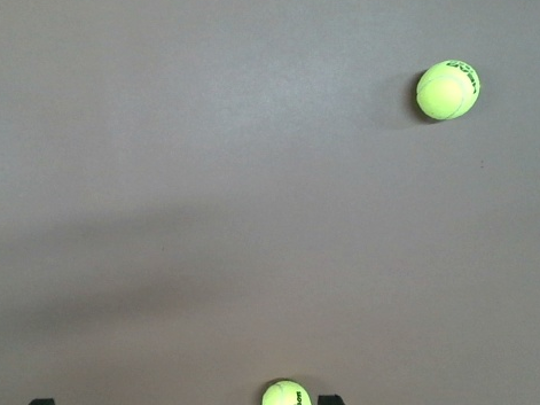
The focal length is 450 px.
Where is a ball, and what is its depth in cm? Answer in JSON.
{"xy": [447, 90], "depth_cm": 49.8}
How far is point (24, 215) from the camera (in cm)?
58.0
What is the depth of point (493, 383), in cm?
63.6
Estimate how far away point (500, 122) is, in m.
0.555
